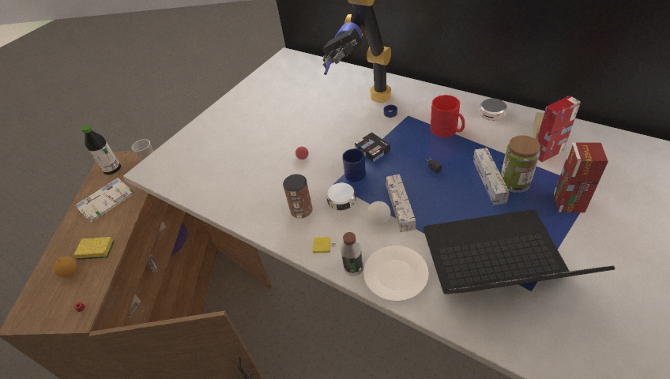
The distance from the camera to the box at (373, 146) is 1.43 meters.
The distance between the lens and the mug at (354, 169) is 1.33 meters.
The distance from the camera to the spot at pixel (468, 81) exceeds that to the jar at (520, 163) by 0.44 meters.
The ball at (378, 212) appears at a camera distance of 1.20 meters.
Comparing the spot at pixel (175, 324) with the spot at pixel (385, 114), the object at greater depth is the spot at pixel (385, 114).
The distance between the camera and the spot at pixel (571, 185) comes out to 1.14 meters.
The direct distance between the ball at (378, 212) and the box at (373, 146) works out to 0.30 meters.
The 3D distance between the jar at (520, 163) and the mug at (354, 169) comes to 0.46 meters.
